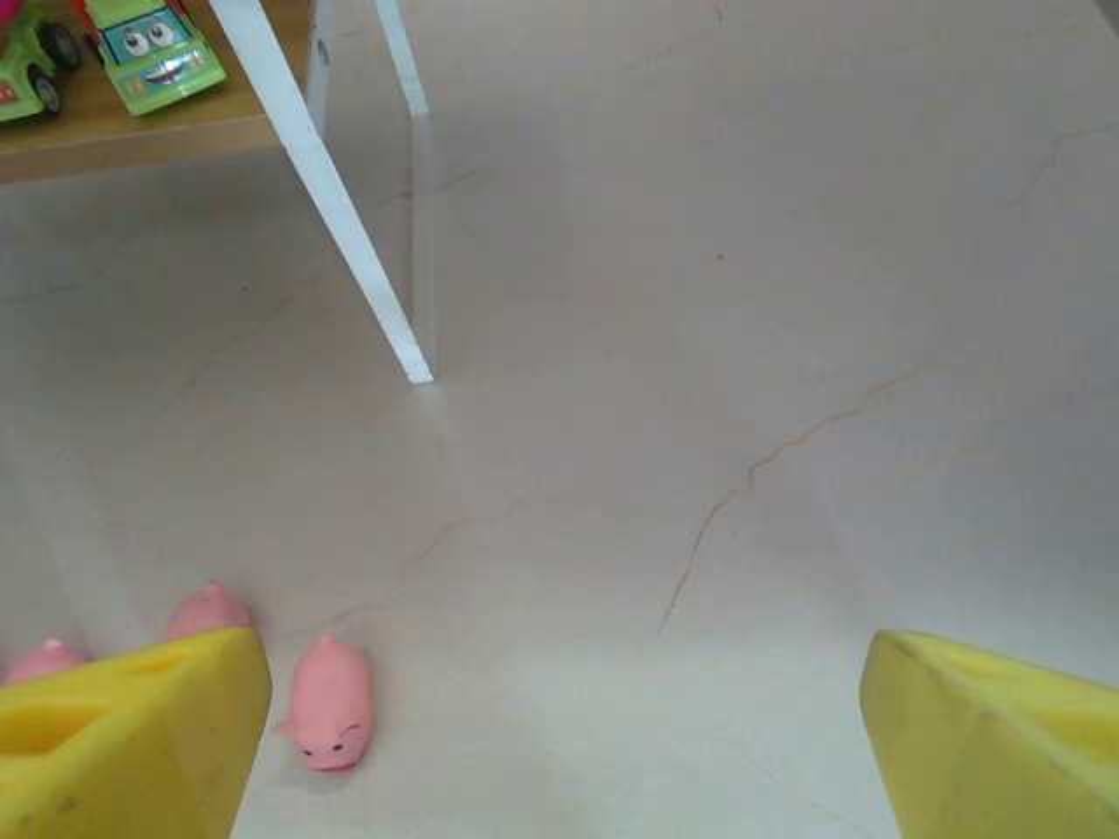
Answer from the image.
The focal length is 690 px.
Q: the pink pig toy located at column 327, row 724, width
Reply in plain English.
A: The width of the pink pig toy located at column 327, row 724 is 1.3 in.
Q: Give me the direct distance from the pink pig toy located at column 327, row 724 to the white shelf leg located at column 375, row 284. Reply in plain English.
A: The real-world distance between the pink pig toy located at column 327, row 724 and the white shelf leg located at column 375, row 284 is approximately 6.7 in.
